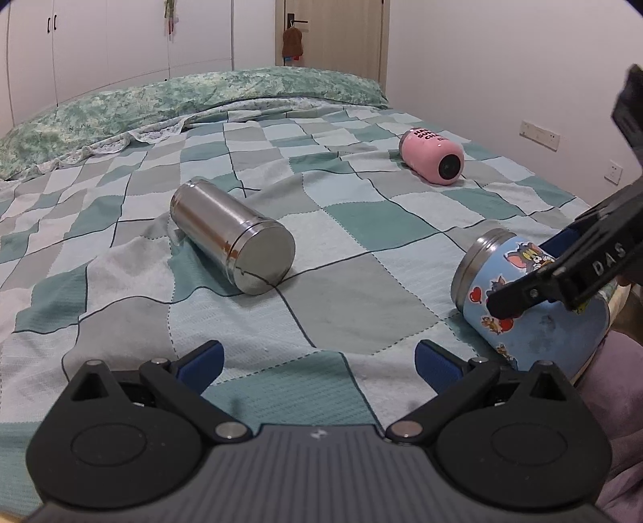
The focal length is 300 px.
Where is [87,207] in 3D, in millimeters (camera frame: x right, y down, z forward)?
(-389, -100, 381)

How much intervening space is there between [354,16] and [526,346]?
2.439 metres

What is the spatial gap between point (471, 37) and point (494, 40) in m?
0.178

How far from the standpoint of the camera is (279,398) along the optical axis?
0.167m

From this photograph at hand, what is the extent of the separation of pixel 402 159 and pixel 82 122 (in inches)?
39.66

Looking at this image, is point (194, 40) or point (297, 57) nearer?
point (194, 40)

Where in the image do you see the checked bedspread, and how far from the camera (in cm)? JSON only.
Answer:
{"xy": [346, 298], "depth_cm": 24.3}

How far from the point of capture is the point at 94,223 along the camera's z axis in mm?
340

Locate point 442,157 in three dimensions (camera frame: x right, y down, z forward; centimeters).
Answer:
(19.0, -17.2, 42.3)

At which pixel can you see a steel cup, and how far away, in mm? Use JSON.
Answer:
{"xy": [232, 237], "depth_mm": 227}

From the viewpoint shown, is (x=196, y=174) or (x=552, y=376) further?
(x=196, y=174)

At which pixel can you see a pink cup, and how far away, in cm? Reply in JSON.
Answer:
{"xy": [432, 155], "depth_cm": 42.7}

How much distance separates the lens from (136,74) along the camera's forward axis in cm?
136.1

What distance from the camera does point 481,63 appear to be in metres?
1.279

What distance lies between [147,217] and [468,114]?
73.76 inches

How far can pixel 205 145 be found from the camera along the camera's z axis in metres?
0.584

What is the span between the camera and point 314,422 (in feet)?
0.510

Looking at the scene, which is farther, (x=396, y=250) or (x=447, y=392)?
(x=396, y=250)

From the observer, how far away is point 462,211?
37.3 cm

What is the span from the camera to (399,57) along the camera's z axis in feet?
6.114
